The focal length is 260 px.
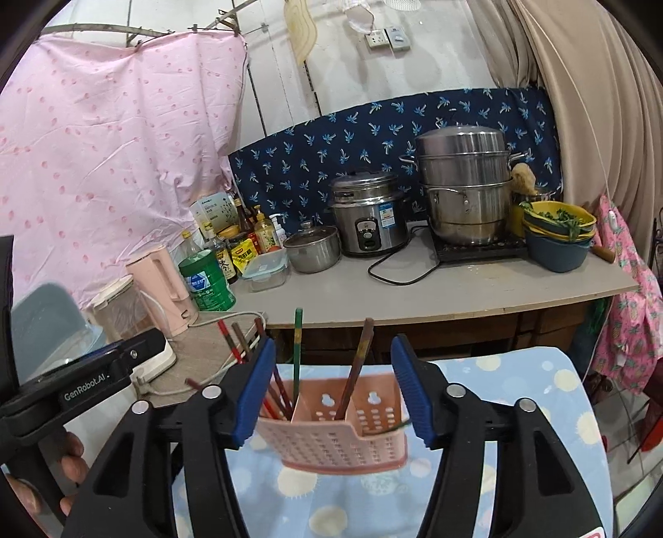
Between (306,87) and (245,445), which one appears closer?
(245,445)

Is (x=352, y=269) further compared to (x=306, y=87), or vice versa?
(x=306, y=87)

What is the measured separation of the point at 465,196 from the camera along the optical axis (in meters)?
0.569

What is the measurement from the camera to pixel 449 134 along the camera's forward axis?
527 mm

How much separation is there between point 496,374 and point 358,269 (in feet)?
1.718

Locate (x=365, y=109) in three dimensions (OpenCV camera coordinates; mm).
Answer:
(125, -654, 832)

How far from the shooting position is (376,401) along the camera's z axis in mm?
291

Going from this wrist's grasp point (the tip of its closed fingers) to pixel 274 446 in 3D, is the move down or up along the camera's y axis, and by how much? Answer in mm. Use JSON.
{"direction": "down", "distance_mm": 190}

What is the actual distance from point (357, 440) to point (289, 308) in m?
0.478

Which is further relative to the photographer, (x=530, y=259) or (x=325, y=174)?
(x=325, y=174)

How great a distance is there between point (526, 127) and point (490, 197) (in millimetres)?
498

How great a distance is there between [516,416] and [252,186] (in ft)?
4.133

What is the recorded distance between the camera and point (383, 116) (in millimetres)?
831

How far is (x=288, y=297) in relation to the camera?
28.91 inches

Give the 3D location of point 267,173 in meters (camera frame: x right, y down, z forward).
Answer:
(-0.299, -0.481, 1.081)

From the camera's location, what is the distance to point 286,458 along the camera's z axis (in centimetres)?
30.0

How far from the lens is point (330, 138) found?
3.041 ft

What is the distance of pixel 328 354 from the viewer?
766 mm

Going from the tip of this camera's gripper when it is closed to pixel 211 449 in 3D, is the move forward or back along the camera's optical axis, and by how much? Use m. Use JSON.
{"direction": "back", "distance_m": 0.076}

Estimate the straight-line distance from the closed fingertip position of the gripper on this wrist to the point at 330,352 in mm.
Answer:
659

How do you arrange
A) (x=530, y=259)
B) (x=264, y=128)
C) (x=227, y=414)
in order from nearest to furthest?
1. (x=227, y=414)
2. (x=530, y=259)
3. (x=264, y=128)

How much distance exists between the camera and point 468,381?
371 mm

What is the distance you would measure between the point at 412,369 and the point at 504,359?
0.417m

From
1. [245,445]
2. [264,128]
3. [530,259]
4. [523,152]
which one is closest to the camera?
[245,445]

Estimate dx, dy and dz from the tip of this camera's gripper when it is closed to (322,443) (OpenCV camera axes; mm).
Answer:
(-14, 154, 122)

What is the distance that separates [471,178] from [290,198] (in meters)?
0.816

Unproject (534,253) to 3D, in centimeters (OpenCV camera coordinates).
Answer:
(56.3, -7.0, 55.5)
